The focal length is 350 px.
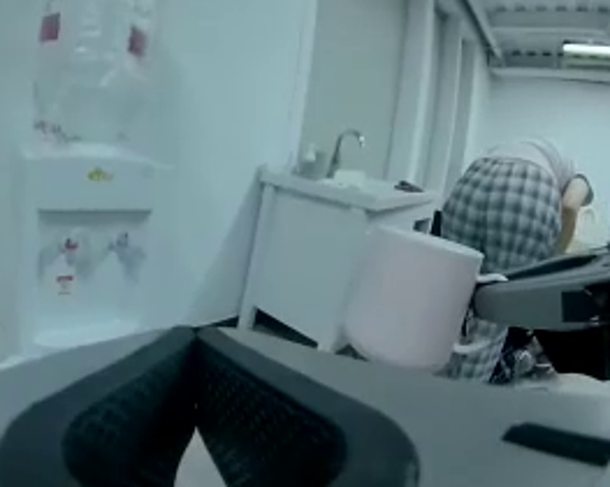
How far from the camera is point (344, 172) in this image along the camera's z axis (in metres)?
1.965

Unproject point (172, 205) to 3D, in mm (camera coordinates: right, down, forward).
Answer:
(-459, -125, 1172)

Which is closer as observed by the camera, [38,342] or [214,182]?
[38,342]

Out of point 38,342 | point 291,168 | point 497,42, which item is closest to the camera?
point 38,342

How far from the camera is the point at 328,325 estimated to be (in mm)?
1431

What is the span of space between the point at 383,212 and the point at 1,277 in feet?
4.339

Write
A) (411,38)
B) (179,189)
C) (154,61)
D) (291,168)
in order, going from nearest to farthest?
(154,61), (179,189), (291,168), (411,38)

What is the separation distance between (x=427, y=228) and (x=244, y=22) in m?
1.440

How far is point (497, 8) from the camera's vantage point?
3.461 m

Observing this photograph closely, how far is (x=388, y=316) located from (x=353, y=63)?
85.71 inches

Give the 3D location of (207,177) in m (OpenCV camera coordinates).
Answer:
(-0.356, -0.241, 1.256)

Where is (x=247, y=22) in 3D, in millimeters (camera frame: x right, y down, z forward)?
(-183, -848, 1171)

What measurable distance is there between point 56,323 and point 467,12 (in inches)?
176.57

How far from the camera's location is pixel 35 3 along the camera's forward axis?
58.3 centimetres

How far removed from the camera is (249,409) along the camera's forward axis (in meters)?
0.091

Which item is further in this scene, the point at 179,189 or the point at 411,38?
the point at 411,38

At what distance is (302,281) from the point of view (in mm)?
1469

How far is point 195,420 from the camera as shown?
0.359 feet

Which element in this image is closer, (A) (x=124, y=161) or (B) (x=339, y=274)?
(A) (x=124, y=161)

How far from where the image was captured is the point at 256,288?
5.254 feet

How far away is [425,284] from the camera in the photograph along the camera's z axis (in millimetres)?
241

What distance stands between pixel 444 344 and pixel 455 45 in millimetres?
3962

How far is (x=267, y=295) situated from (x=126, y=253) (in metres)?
0.918
